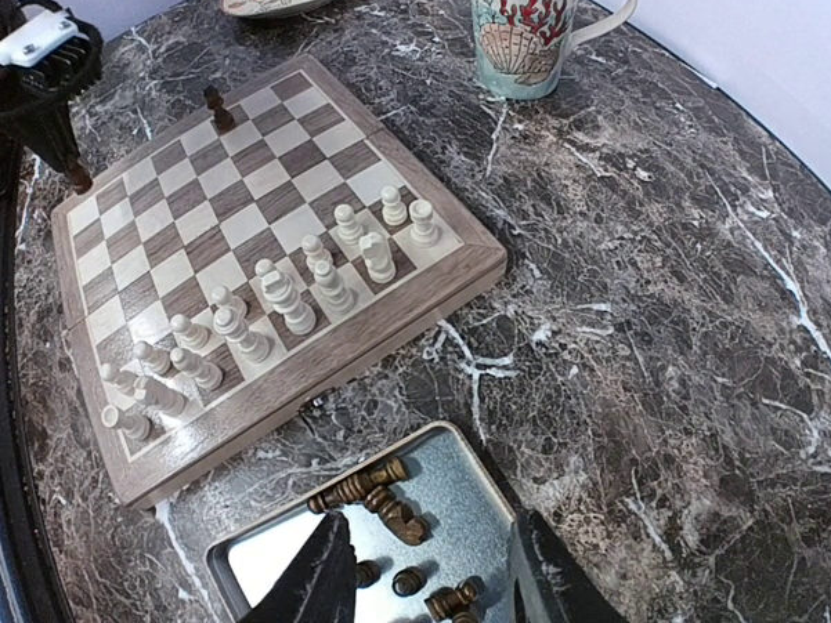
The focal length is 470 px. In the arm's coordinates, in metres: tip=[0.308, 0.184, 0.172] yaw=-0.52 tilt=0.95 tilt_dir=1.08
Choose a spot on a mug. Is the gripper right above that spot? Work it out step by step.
Mug: pixel (523, 0)
Spot straight below the gripper: (444, 530)
Offset right in the image: about 0.066 m
Offset up in the image: about 0.326 m
Image right, in the arm's axes = (cos(yaw), sin(yaw)) = (cos(-0.52), sin(-0.52)) = (0.868, -0.497)
Image up, in the arm's axes = (-sin(yaw), cos(yaw)) = (0.497, 0.868)
Move = offset right * image right + offset up * image up = 0.066 * (0.868, -0.497) + 0.326 * (0.497, 0.868) = (0.219, 0.250) m
Goal = tip + move = (0.308, 0.184) + (0.219, 0.250) = (0.527, 0.434) m
Distance to move = sqrt(0.219^2 + 0.250^2) = 0.332 m
Lined up (within 0.02 m)? 0.332 >= 0.02, so no
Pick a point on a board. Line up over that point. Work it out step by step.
Board: pixel (176, 223)
Spot straight below the gripper: (444, 530)
Offset right in the image: about -0.195 m
Offset up in the image: about 0.200 m
Image right, in the arm's axes = (cos(yaw), sin(yaw)) = (cos(-0.52), sin(-0.52)) = (0.868, -0.497)
Image up, in the arm's axes = (-sin(yaw), cos(yaw)) = (0.497, 0.868)
Move = offset right * image right + offset up * image up = -0.195 * (0.868, -0.497) + 0.200 * (0.497, 0.868) = (-0.070, 0.271) m
Goal = tip + move = (0.308, 0.184) + (-0.070, 0.271) = (0.238, 0.455) m
Distance to move = sqrt((-0.070)^2 + 0.271^2) = 0.280 m
Lined up already (within 0.02 m)? 0.280 >= 0.02, so no
